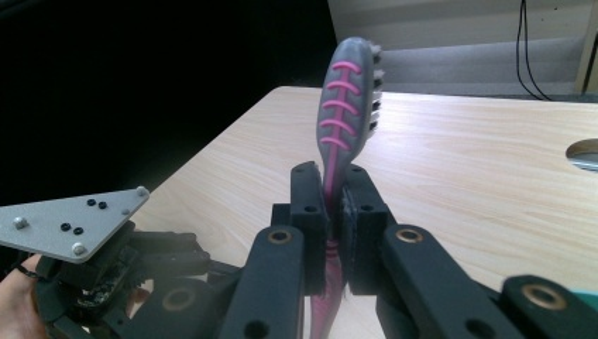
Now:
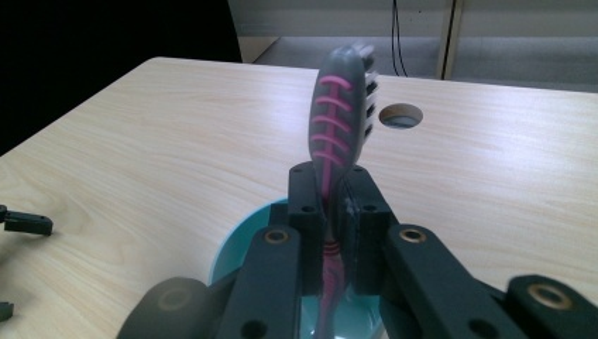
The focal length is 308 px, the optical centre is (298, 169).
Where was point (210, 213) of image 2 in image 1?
hidden
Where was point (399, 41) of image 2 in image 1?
[526, 45]
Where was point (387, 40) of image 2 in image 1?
[510, 45]
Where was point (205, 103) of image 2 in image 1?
hidden
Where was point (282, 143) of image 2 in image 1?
[440, 184]
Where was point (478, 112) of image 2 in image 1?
out of view
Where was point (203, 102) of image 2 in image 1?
hidden
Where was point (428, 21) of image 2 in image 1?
[568, 18]
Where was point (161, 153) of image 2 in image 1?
hidden
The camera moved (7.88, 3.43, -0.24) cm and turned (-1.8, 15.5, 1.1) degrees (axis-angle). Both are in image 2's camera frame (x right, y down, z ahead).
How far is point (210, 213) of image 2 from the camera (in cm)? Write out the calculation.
Match in image 1: hidden, so can't triangulate
Estimated depth ≈ 31.1 cm
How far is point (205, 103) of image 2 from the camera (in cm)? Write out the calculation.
Match in image 1: hidden, so can't triangulate
Estimated depth ≈ 46.9 cm
